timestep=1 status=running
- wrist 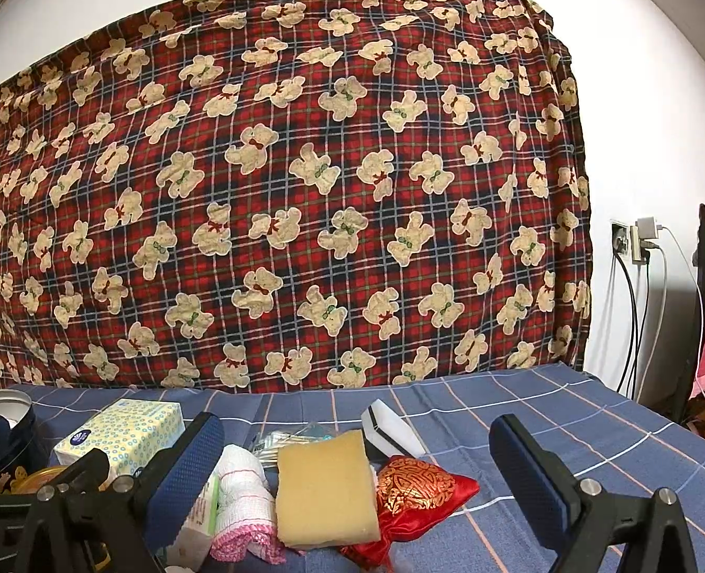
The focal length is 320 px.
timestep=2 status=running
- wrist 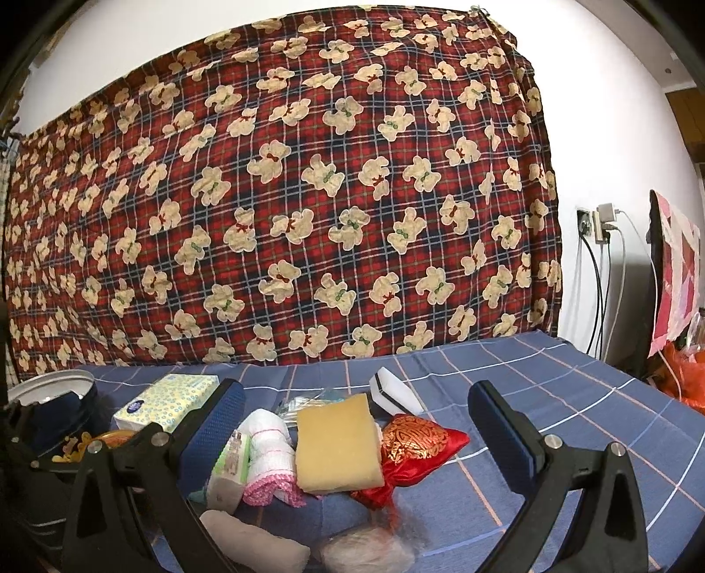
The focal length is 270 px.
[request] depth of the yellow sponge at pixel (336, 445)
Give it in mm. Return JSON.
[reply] {"answer_mm": 163}
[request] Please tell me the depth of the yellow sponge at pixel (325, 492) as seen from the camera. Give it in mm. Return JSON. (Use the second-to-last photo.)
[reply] {"answer_mm": 150}
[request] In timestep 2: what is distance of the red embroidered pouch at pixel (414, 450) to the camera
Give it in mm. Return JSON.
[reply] {"answer_mm": 204}
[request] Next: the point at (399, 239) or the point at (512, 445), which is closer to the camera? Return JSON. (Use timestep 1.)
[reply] {"answer": "point at (512, 445)"}
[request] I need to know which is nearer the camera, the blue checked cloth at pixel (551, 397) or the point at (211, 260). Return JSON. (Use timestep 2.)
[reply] {"answer": "blue checked cloth at pixel (551, 397)"}
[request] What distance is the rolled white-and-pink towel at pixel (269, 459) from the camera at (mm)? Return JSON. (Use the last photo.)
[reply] {"answer_mm": 177}
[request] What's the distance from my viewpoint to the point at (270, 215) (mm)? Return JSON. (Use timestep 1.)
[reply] {"answer_mm": 440}
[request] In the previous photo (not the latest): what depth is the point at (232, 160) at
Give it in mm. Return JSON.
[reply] {"answer_mm": 413}
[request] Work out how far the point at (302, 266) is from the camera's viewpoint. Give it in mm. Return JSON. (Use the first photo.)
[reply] {"answer_mm": 456}
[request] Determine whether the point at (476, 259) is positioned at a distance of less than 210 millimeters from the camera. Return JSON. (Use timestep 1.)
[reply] {"answer": false}
